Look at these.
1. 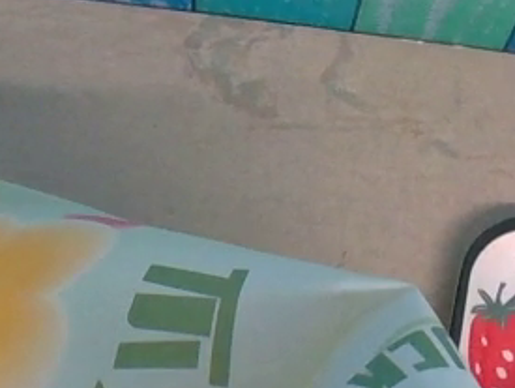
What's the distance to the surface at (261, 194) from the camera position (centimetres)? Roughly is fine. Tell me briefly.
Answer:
Looks like 36 cm.
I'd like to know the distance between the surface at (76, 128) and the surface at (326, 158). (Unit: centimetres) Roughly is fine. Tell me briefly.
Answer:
Just about 13 cm.
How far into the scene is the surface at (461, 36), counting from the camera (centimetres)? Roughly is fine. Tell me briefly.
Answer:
45 cm, roughly.
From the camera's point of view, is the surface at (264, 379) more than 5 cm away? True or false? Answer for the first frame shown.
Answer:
True.
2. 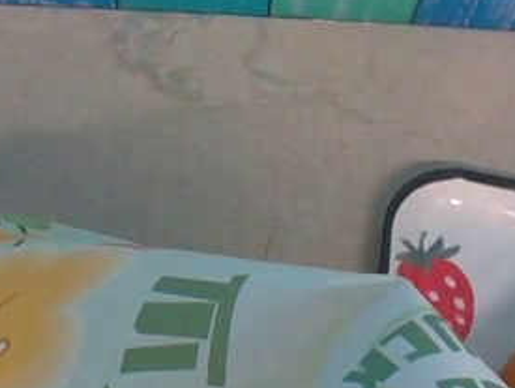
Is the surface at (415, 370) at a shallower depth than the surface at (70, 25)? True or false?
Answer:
True.
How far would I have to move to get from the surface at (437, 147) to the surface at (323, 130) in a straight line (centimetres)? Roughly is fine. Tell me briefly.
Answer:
Looks like 7 cm.
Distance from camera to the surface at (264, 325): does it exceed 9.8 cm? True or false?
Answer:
True.
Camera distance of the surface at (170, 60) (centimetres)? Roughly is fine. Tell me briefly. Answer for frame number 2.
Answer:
It's roughly 43 cm from the lens.
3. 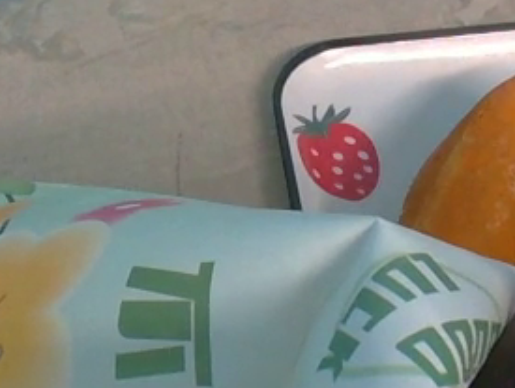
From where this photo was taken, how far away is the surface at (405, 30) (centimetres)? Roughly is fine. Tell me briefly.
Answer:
Somewhere near 46 cm.
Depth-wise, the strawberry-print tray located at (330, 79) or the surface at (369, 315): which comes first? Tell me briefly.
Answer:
The surface at (369, 315), by the look of it.
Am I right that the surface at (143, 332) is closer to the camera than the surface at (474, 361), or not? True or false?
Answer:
False.
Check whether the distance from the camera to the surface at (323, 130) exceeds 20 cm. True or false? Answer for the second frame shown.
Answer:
True.
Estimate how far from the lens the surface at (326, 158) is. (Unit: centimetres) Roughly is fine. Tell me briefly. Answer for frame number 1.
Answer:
Roughly 38 cm from the viewpoint.
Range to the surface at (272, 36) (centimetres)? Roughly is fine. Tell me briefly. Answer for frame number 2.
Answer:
Somewhere near 45 cm.
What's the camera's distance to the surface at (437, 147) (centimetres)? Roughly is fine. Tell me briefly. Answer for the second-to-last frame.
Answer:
42 cm or so.
